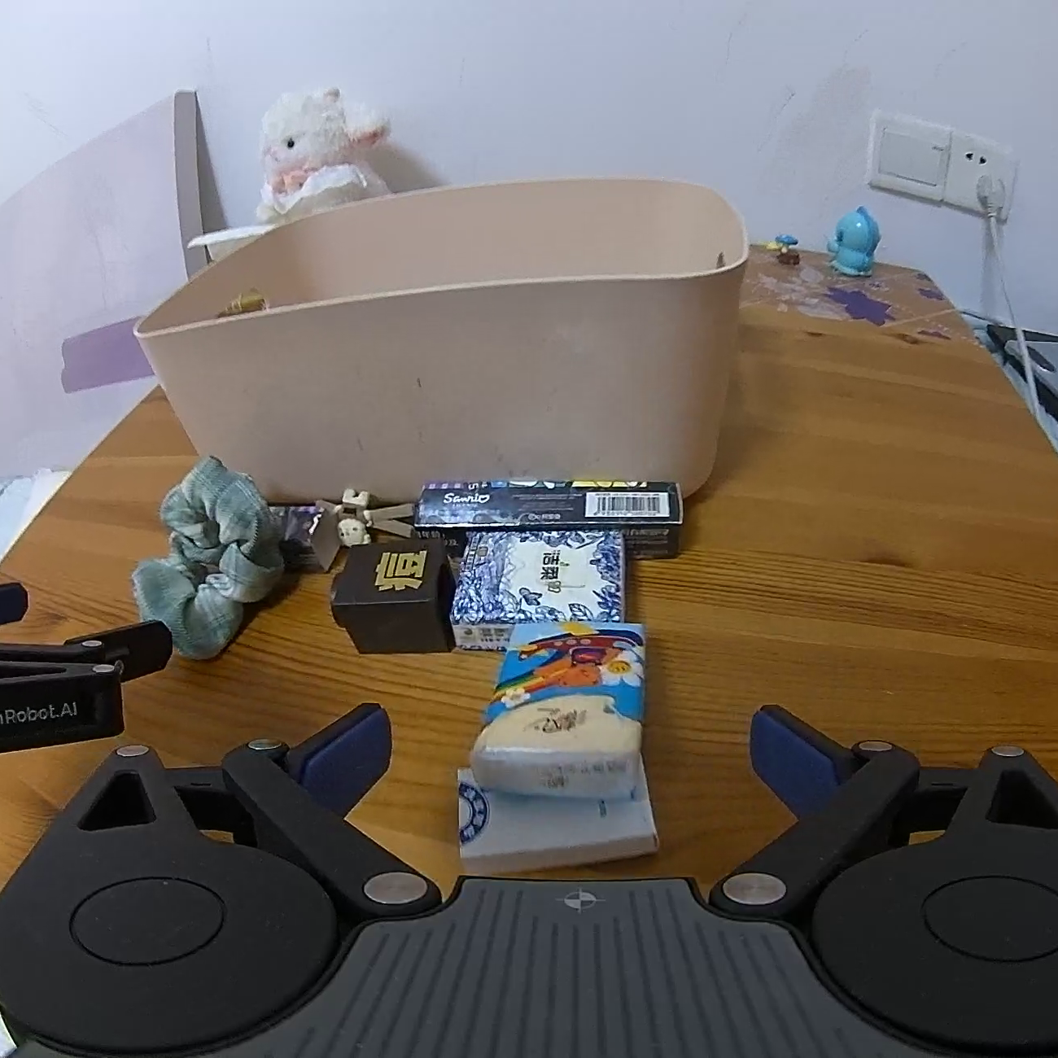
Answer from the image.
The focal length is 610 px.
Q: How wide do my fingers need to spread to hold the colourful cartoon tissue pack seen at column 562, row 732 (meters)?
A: 0.046
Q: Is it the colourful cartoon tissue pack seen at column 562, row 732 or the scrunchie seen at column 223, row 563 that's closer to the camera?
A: colourful cartoon tissue pack
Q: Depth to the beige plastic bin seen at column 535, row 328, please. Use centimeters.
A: 20.3
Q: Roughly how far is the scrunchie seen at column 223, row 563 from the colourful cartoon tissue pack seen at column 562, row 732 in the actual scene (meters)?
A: 0.173
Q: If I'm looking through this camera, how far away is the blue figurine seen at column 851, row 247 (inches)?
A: 19.3
